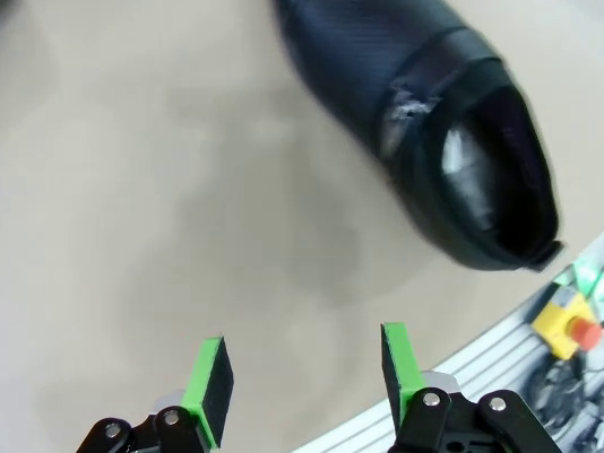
depth check: the surface at (312, 185) vs the shoe near (423, 129), which is farther
a: the shoe near (423, 129)
b: the surface at (312, 185)
Answer: b: the surface at (312, 185)
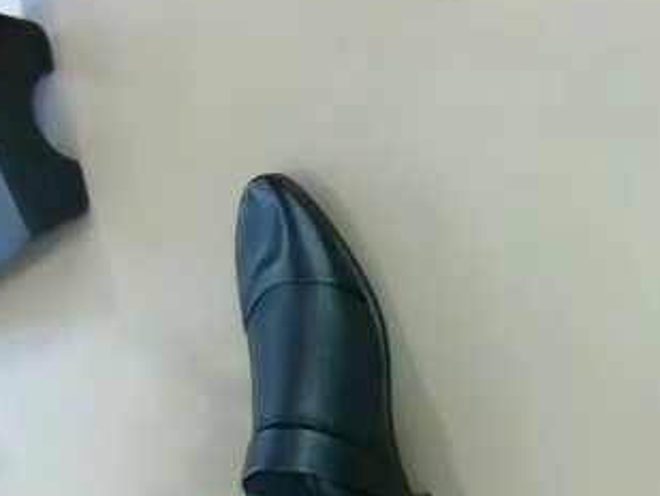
depth check: the surface at (607, 221) vs the surface at (242, 174), which is farther
a: the surface at (607, 221)
b: the surface at (242, 174)
Answer: b: the surface at (242, 174)
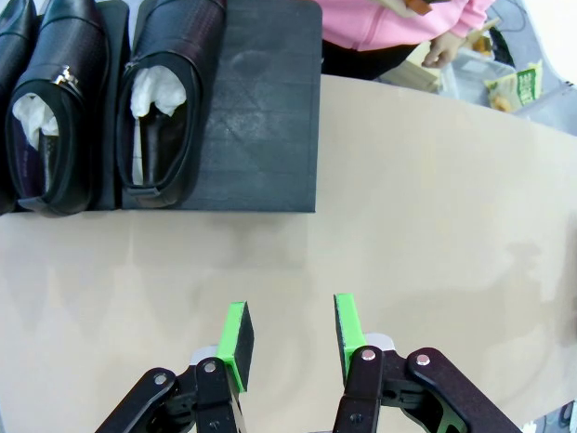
depth check: the black stand near (269, 107) vs the surface at (187, 43), which is farther
a: the surface at (187, 43)
b: the black stand near (269, 107)
Answer: b: the black stand near (269, 107)
